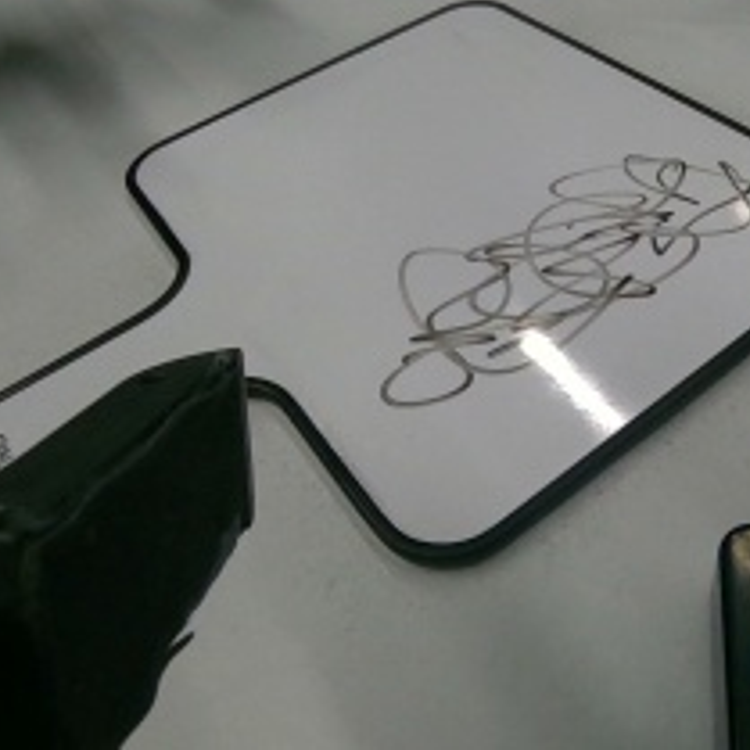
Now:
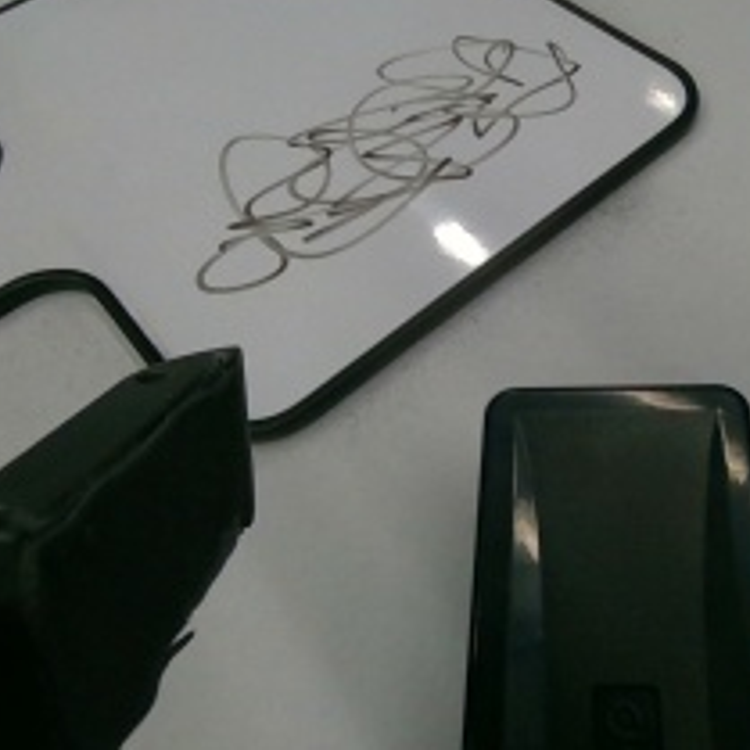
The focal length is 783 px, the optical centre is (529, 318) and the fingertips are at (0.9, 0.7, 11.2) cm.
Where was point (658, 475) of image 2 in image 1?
out of view
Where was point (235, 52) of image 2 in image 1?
[409, 169]
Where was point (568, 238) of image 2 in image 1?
out of view
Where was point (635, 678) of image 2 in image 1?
out of view
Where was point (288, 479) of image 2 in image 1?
[481, 610]
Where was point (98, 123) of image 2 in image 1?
[281, 236]
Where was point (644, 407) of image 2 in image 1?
out of view
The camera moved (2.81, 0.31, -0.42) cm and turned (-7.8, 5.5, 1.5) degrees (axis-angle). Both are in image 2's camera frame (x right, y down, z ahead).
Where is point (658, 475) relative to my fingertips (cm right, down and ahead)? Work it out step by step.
Match in image 1: out of view, so can't triangulate
Estimated depth ≈ 13.5 cm
Right of the camera = (x − centre x) × depth ÷ focal length = (658 − 529) × 13.5 ÷ 783 = 2.2 cm
Down from the camera = (y − centre y) × depth ÷ focal length = (475 − 318) × 13.5 ÷ 783 = 2.7 cm
From the fingertips = (right, down, depth) − fingertips = (2.2, 2.7, 13.5) − (0.9, 0.7, 11.2) = (1.3, 2.0, 2.3) cm
Is that point where the fingertips would close? no
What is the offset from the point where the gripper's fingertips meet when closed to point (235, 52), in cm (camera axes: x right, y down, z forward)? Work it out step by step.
Match in image 1: (409, 169)
Lens distortion: small
Without the rotation = (409, 169) rotated by (7.8, -5.5, -1.5) degrees = (319, 55)
Shift in x = 319 − 235 = 84 px
Pixels from centre = 319 − 529 = -210 px
Depth = (focal length × move right − pixels from centre × move ahead) ÷ shift = (783 × 2.81 − (-210) × (-0.42)) ÷ 84 = (2200.23 − 88.2) ÷ 84 = 2112.03 ÷ 84 = 25.1 cm
Right of the camera = (x − centre x) × depth ÷ focal length = (235 − 529) × 25.1 ÷ 783 = -9.4 cm
Down from the camera = (y − centre y) × depth ÷ focal length = (52 − 318) × 25.1 ÷ 783 = -8.5 cm
From the fingertips = (right, down, depth) − fingertips = (-9.4, -8.5, 25.1) − (0.9, 0.7, 11.2) = (-10.3, -9.2, 13.9) cm
Is that point where the fingertips would close? no
